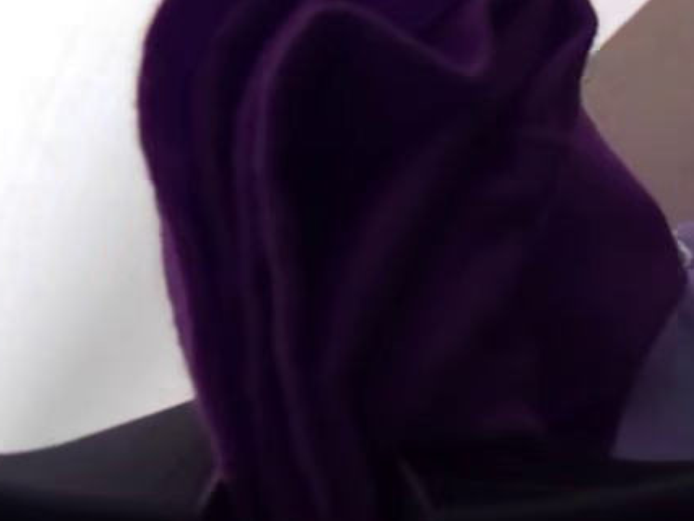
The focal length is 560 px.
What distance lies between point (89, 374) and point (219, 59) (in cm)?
48.2

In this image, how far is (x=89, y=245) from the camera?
0.343 m

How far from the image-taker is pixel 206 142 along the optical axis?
0.059 metres

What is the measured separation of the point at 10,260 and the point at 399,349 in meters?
0.348

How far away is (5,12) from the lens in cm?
20.1

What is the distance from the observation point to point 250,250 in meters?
0.060

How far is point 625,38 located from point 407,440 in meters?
0.263

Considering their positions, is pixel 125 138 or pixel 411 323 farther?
pixel 125 138

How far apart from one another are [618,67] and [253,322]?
0.861 ft

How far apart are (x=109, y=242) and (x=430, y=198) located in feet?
1.067

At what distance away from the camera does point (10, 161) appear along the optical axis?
26.8 cm

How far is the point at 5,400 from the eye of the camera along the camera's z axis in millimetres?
467

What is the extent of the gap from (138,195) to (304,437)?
0.975 ft

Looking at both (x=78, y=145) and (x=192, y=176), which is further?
(x=78, y=145)

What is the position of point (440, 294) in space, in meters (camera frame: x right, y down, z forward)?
(0.012, 0.004, 0.070)

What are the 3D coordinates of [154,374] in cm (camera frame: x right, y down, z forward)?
(-18.2, 10.9, 50.1)

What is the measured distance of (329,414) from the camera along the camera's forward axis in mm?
61

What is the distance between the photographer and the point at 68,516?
36mm

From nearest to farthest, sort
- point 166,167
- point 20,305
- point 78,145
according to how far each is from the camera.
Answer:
point 166,167 < point 78,145 < point 20,305

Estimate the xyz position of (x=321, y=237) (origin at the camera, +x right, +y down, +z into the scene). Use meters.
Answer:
(-0.003, -0.003, 0.064)

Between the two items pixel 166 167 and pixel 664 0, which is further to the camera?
pixel 664 0

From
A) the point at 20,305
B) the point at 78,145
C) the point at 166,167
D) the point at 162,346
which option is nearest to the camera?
the point at 166,167

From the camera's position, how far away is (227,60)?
60mm
